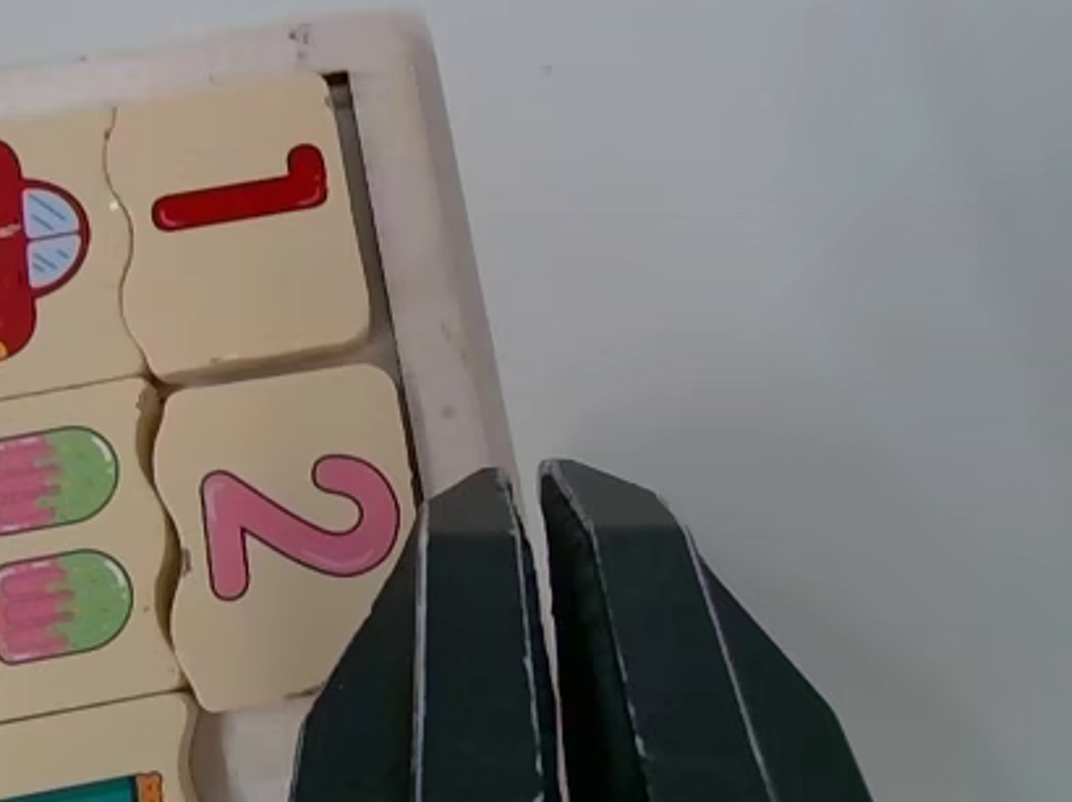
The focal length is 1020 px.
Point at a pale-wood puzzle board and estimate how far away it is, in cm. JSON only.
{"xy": [56, 382], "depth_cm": 11.5}
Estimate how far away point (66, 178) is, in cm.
12.0
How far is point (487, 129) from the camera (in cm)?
12.2
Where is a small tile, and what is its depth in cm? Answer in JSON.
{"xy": [226, 173], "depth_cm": 11.9}
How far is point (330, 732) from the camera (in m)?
0.067
